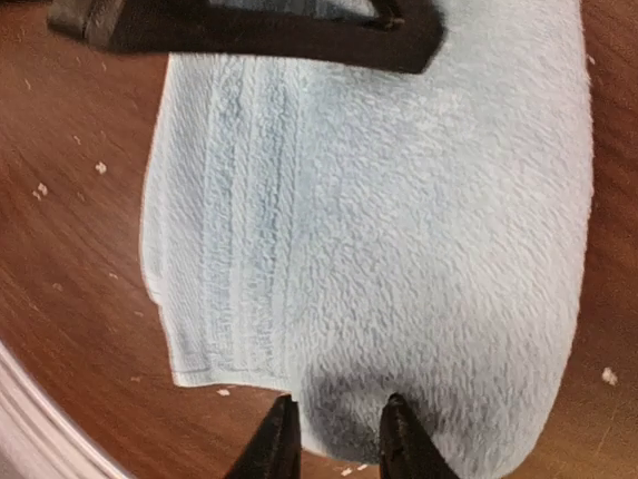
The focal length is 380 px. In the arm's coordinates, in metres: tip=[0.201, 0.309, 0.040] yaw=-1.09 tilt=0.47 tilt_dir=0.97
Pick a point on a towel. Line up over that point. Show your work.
Towel: pixel (363, 234)
Spot straight below the gripper: (343, 401)
Error right in the picture ≈ 0.006 m
Error up in the picture ≈ 0.048 m
Picture right, in the arm's axes = (cos(yaw), sin(yaw)) = (cos(-1.09), sin(-1.09)) = (0.462, -0.887)
Picture up, in the arm's axes = (-sin(yaw), cos(yaw)) = (0.887, 0.462)
Move = error right × picture right + error up × picture up = 0.006 × (0.462, -0.887) + 0.048 × (0.887, 0.462) = (0.045, 0.017) m
New position = tip + move = (0.201, 0.309) + (0.045, 0.017) = (0.246, 0.326) m
Distance to move = √(0.045² + 0.017²) = 0.048 m
Lined up before the move (within 0.02 m)? 0.048 ≥ 0.02, so no
